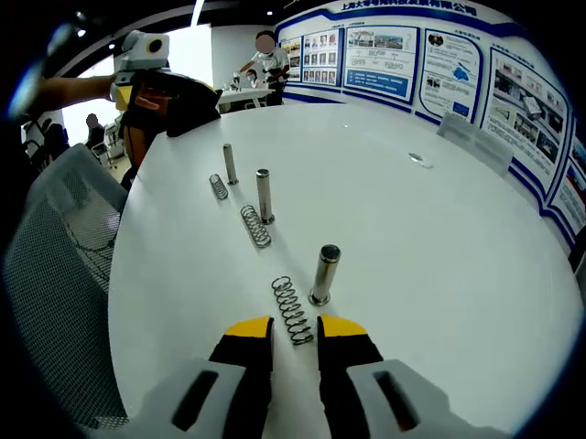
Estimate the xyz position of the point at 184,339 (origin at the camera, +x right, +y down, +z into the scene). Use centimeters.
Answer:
(-8.3, 8.4, 10.8)

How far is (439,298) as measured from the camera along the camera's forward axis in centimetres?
13.3

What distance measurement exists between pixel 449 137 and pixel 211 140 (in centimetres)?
102.5

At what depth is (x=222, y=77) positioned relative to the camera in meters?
3.115

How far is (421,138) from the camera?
0.540m

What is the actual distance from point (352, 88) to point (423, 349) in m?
2.996

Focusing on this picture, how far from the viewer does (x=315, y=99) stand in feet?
9.623

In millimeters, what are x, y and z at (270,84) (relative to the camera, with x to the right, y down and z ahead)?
(-337, -1860, 2018)

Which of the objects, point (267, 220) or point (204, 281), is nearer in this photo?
point (204, 281)

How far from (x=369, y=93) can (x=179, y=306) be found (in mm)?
2804

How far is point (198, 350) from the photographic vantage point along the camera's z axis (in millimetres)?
104

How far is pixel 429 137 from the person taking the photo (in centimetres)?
59.7

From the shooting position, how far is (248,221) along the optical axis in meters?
0.197

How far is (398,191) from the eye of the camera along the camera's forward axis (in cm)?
25.6

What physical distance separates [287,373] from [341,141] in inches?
16.94

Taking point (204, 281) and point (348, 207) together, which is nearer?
point (204, 281)

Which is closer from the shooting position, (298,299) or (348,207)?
(298,299)

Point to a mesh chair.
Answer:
(64, 275)
